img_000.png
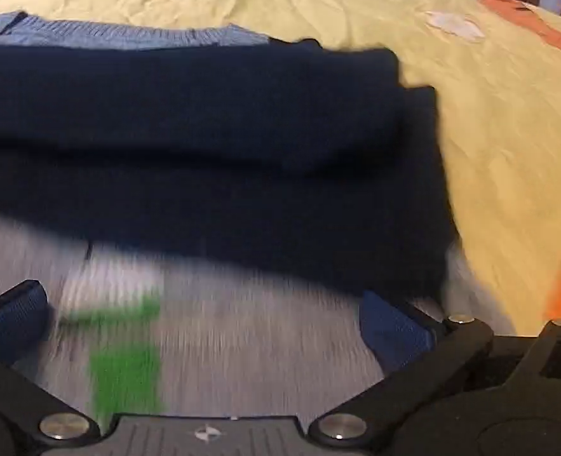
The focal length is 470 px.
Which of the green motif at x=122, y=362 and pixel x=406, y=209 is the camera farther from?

pixel x=406, y=209

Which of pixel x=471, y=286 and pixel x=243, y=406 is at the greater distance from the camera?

pixel x=471, y=286

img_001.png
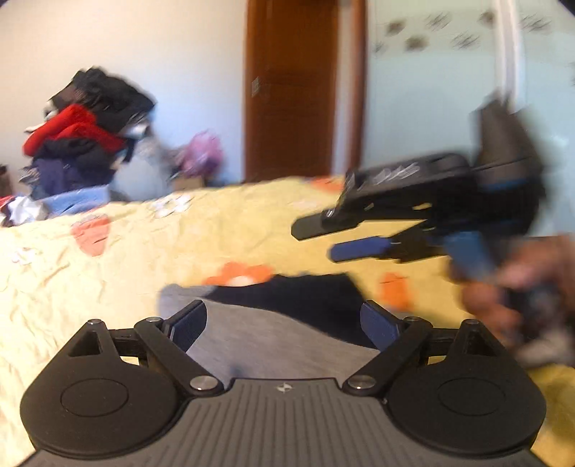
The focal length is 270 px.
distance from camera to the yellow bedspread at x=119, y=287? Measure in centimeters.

29.0

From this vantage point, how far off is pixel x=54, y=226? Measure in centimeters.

40.0

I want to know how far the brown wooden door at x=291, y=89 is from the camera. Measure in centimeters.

209.5

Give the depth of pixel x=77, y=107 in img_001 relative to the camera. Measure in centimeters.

104.5

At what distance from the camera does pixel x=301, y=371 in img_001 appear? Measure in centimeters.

20.0

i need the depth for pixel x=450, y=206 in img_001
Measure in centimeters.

13.8

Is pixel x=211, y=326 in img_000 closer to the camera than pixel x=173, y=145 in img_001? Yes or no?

yes

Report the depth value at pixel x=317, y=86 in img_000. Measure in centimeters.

19.9

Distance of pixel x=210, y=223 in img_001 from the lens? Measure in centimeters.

45.2

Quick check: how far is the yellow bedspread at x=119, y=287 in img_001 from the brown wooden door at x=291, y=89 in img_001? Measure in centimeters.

227.8

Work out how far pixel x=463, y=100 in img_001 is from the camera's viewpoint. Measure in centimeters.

73.0

